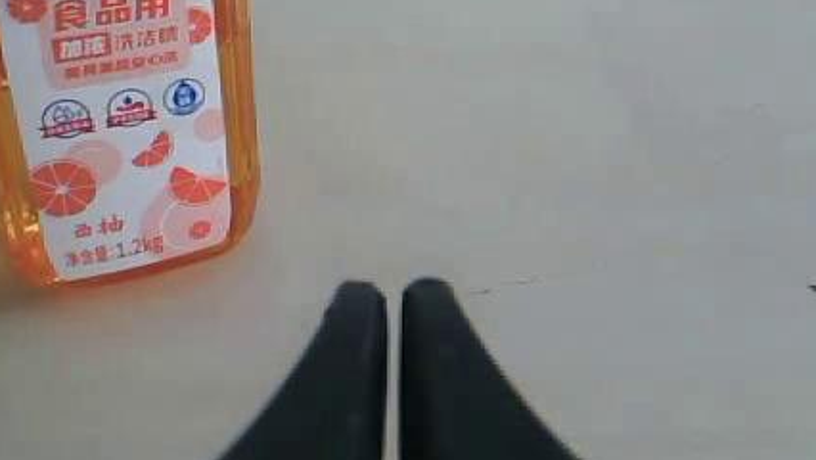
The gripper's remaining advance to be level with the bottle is 17.2cm.
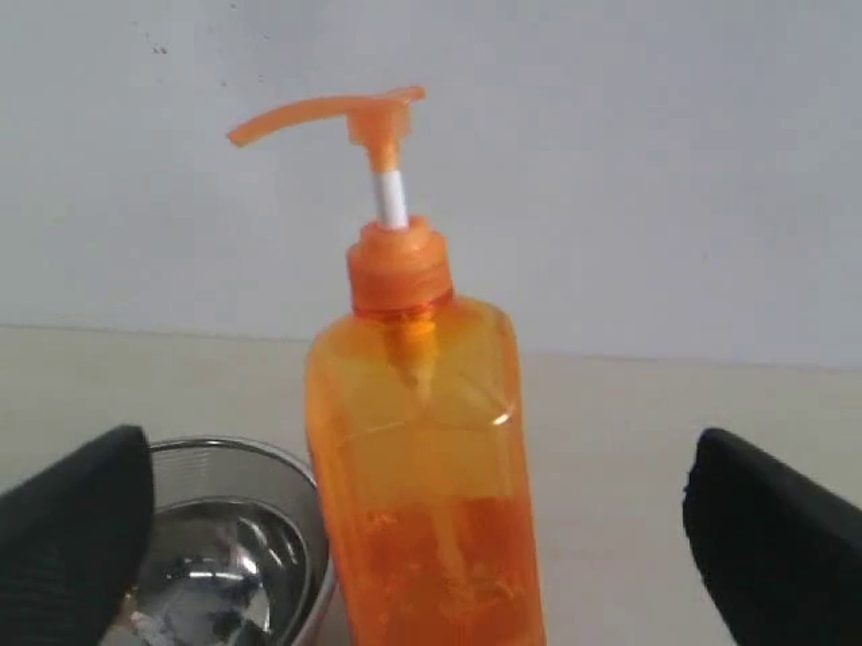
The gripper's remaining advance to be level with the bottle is 7.8cm.
